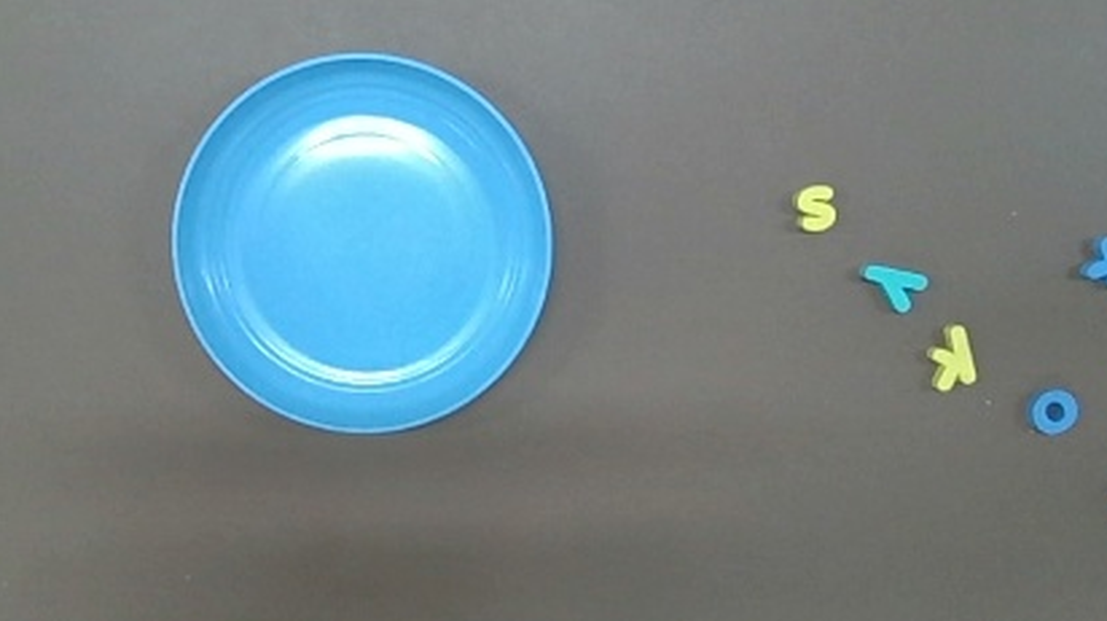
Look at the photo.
The blue plate has a width of 0.20 metres.
Seen from the camera, the blue plate lies at a depth of 0.56 metres.
